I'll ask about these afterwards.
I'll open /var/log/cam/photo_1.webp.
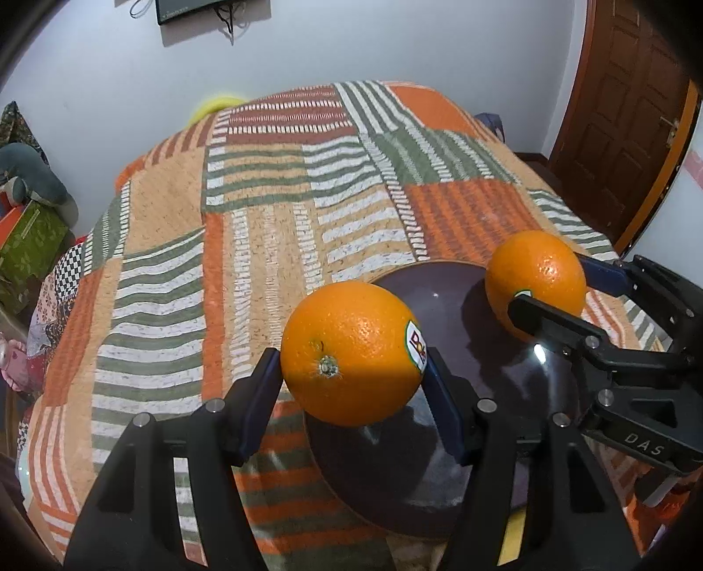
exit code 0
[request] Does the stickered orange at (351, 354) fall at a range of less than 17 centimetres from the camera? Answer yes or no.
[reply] yes
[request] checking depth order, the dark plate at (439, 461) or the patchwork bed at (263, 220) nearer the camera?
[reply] the dark plate
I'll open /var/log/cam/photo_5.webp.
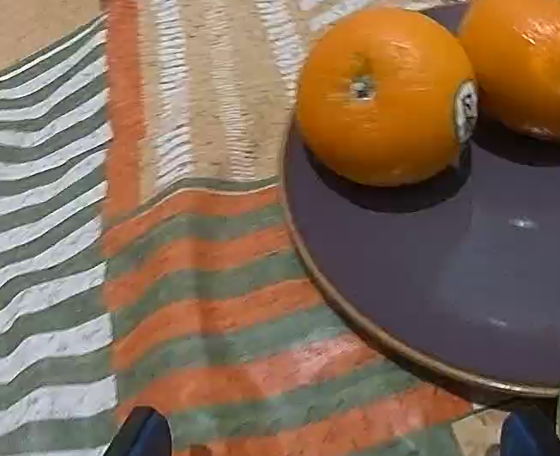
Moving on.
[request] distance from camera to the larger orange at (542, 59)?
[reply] 15.5 centimetres
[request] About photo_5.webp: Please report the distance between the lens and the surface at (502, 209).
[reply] 17.7 centimetres
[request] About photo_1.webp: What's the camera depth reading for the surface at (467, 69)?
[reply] 94.8 centimetres
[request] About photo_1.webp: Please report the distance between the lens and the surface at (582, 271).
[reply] 11.0 centimetres
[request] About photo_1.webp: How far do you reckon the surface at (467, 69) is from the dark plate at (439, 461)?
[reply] 153.4 centimetres
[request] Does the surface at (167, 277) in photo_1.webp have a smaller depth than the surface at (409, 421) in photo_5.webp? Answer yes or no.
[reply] no
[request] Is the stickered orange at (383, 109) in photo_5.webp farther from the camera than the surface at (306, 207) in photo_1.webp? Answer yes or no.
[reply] no
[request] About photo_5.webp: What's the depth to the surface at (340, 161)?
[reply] 17.6 centimetres
